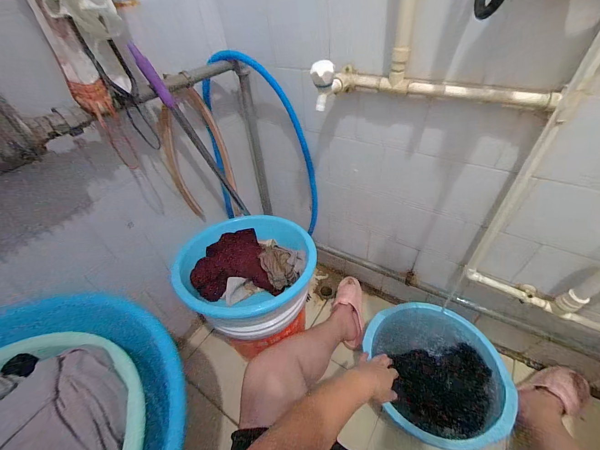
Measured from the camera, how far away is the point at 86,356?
384 millimetres

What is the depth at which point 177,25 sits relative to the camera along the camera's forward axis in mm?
579

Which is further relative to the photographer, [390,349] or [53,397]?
[390,349]

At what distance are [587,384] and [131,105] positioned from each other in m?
1.32

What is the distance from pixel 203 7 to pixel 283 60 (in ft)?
0.68

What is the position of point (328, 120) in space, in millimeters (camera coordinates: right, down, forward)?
(71, -267, 670)

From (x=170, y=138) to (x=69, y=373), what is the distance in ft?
1.62

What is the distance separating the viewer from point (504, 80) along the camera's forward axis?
44.9 cm

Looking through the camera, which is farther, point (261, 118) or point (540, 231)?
point (261, 118)

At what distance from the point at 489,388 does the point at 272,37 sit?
3.274 feet

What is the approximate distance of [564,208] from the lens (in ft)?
1.71

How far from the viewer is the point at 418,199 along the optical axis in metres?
0.69

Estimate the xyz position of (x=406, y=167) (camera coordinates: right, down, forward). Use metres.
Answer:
(0.259, -0.141, 0.644)

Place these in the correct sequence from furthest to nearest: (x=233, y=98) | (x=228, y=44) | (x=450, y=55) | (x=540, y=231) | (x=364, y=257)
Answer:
1. (x=364, y=257)
2. (x=233, y=98)
3. (x=228, y=44)
4. (x=540, y=231)
5. (x=450, y=55)

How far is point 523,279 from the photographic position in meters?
0.66

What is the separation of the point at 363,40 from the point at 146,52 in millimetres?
440

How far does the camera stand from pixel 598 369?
2.355ft

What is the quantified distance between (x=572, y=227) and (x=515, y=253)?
0.12 metres

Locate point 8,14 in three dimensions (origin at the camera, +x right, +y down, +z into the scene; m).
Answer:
(-0.498, -0.360, 0.452)

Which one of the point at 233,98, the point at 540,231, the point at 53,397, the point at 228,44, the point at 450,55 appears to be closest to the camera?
the point at 53,397

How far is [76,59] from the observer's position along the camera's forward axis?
396 millimetres

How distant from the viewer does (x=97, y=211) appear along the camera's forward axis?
0.55 m

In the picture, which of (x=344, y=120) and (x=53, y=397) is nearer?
(x=53, y=397)
